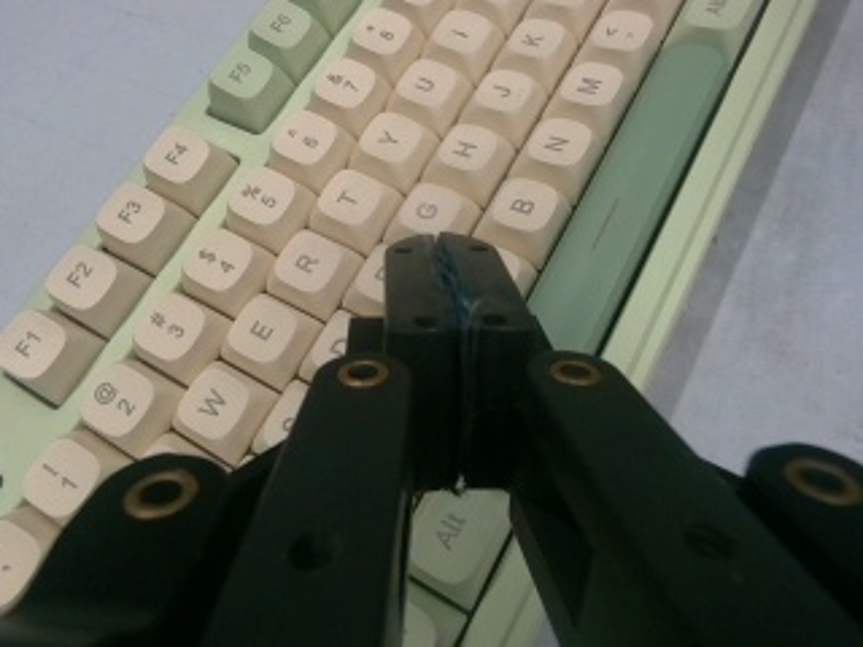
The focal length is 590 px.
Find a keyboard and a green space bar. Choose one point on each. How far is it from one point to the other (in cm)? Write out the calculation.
Keyboard: at (538, 125), depth: about 14.4 cm
Green space bar: at (605, 241), depth: about 12.5 cm
Difference in the image plane: about 3.3 cm
Depth difference = 14.4 - 12.5 = 1.9 cm
Total distance = sqrt(difference in the image plane^2 + depth difference^2) = sqrt(3.3^2 + 1.9^2) = 3.8 cm
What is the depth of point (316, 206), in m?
0.140
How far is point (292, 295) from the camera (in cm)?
13.3
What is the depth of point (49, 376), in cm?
13.2
